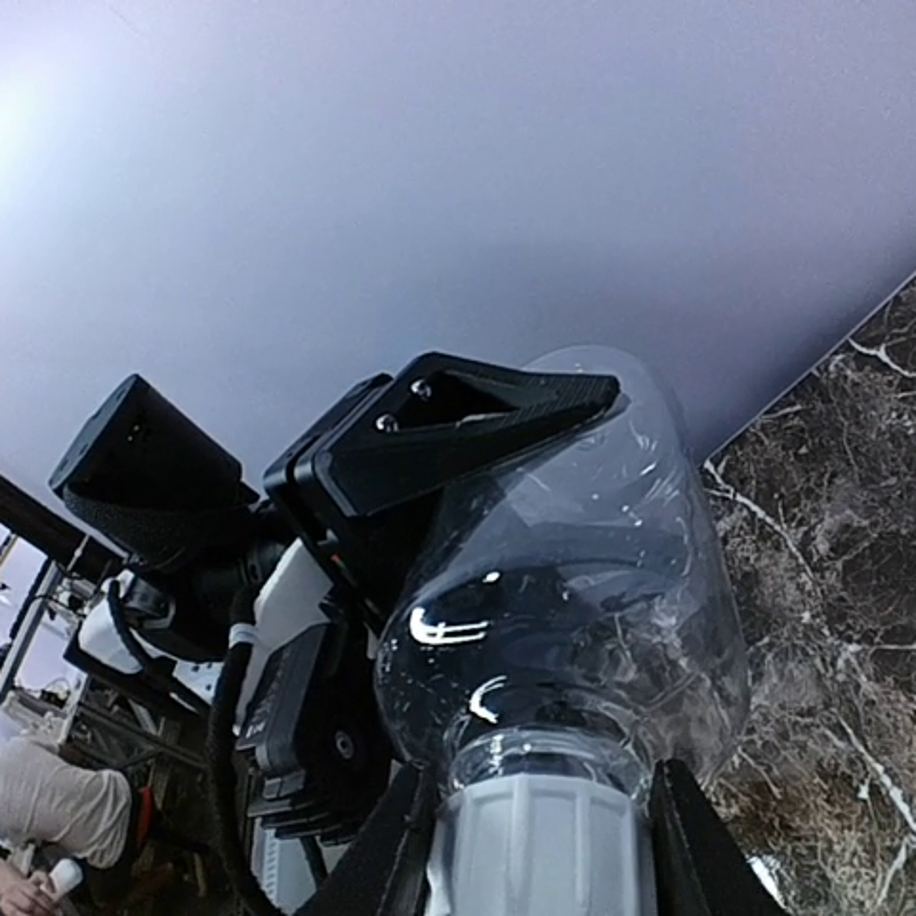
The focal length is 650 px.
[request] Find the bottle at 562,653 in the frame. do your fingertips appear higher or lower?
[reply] lower
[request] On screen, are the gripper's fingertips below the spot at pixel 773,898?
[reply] no
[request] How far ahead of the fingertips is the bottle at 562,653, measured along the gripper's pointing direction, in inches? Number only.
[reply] 0.7
